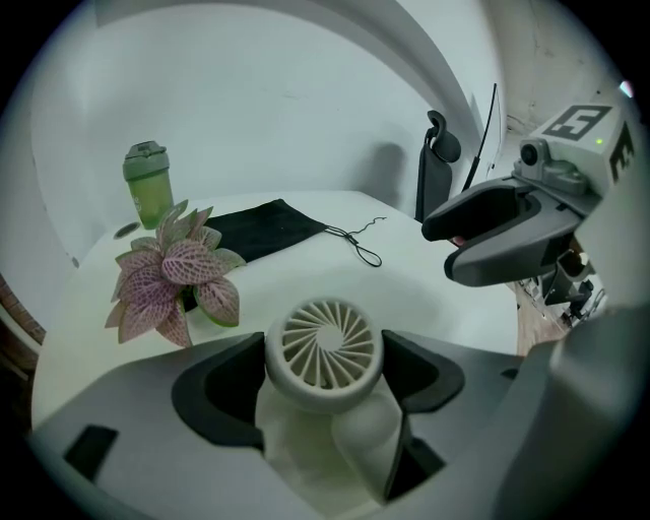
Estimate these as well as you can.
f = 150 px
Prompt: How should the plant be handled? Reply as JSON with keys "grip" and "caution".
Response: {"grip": "hold gently and low, near the base", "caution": "avoid crushing or tearing the leaves"}

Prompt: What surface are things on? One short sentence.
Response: They are on a white table with a rounded edge.

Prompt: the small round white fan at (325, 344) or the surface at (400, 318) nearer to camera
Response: the small round white fan at (325, 344)

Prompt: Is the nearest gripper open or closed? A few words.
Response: Partly open, around an object

